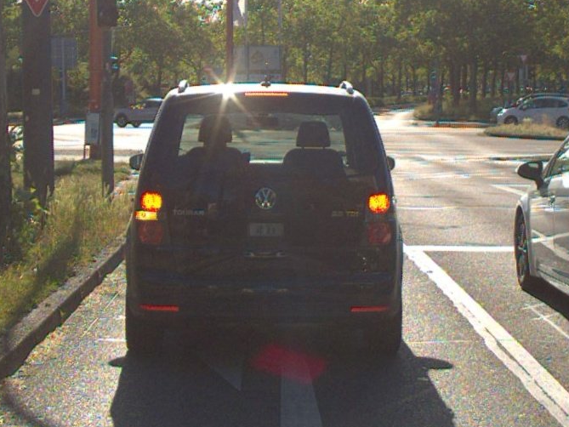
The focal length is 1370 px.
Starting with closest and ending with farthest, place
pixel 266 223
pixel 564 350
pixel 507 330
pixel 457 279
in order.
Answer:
pixel 266 223 < pixel 564 350 < pixel 507 330 < pixel 457 279

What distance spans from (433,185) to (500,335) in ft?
61.1

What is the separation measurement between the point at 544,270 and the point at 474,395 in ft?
13.3

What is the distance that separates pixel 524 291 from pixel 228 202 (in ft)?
14.1

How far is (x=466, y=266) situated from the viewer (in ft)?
42.9

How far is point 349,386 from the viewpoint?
771cm

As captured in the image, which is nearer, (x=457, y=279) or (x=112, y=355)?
(x=112, y=355)

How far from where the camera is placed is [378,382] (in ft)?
25.7

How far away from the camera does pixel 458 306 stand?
10.5 m

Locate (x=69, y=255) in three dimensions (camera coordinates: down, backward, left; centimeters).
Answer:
(35, -1218, 190)

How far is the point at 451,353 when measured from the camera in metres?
8.60

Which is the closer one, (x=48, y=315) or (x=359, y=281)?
(x=359, y=281)

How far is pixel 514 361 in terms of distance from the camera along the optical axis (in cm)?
833

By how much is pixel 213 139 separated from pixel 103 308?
162cm

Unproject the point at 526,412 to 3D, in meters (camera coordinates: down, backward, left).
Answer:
(0.95, -7.00, -1.21)

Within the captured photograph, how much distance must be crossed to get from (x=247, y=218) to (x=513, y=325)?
99.2 inches

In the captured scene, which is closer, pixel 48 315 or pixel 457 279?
pixel 48 315

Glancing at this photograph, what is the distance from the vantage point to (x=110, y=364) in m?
8.21

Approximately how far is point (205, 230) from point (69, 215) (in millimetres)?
6166

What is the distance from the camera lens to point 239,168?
32.1 ft

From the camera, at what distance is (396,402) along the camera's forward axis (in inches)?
291

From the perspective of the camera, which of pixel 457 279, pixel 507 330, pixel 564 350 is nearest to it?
pixel 564 350

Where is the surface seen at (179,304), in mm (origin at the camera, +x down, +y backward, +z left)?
(494, -7996, 603)
